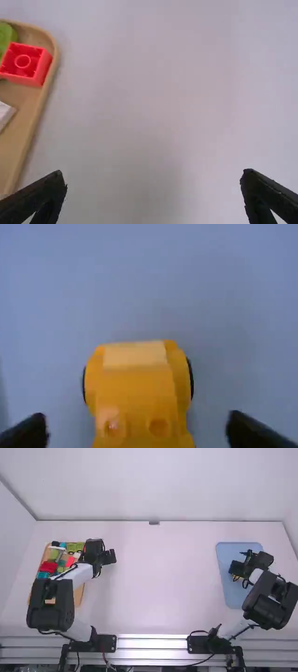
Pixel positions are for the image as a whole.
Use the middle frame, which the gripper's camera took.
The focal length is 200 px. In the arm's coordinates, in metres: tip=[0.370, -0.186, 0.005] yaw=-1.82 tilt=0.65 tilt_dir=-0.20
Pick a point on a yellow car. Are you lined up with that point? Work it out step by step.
Yellow car: pixel (137, 388)
Spot straight below the gripper: (137, 423)
Error right in the picture: about 0.001 m
Error up in the picture: about 0.016 m
Picture right, in the arm's axes = (cos(yaw), sin(yaw)) = (cos(-1.82), sin(-1.82)) = (-0.247, -0.969)
Picture up, in the arm's axes = (-sin(yaw), cos(yaw)) = (0.969, -0.247)
Move = error right * picture right + error up * picture up = 0.001 * (-0.247, -0.969) + 0.016 * (0.969, -0.247) = (0.015, -0.005) m
Goal = tip + move = (0.370, -0.186) + (0.015, -0.005) = (0.385, -0.191) m
Distance to move = sqrt(0.015^2 + (-0.005)^2) = 0.016 m
Lined up (within 0.02 m)? 0.016 < 0.02, so yes
